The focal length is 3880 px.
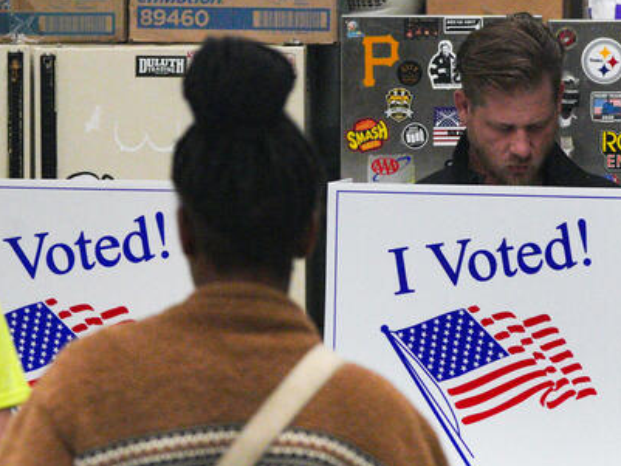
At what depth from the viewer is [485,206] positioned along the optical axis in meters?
7.77

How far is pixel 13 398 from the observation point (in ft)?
17.4

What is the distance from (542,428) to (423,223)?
0.48 metres

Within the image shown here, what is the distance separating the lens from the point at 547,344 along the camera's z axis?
779 centimetres

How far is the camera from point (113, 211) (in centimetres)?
823

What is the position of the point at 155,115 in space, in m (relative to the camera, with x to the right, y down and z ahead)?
(-0.44, -0.34, 11.07)

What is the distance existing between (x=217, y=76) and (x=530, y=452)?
151 inches

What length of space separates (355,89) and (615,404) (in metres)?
4.12

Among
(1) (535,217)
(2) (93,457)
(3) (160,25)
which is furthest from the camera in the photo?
(3) (160,25)

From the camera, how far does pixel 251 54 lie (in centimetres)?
410

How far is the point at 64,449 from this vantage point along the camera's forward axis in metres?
3.89

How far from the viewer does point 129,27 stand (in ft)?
36.3

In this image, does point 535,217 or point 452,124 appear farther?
point 452,124

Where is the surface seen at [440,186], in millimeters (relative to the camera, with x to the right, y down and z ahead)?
(262, -93, 7812)

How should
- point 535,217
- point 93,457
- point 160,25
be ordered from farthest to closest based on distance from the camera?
point 160,25, point 535,217, point 93,457

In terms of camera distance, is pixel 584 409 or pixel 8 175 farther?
pixel 8 175

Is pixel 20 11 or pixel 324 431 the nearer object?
pixel 324 431

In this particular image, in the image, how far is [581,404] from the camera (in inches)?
307

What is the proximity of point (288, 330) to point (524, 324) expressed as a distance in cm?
378

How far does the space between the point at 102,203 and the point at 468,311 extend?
896 mm

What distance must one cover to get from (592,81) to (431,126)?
1.66 ft

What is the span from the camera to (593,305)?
7753mm

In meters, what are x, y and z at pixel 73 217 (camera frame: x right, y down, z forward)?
(-0.50, -0.03, 8.23)
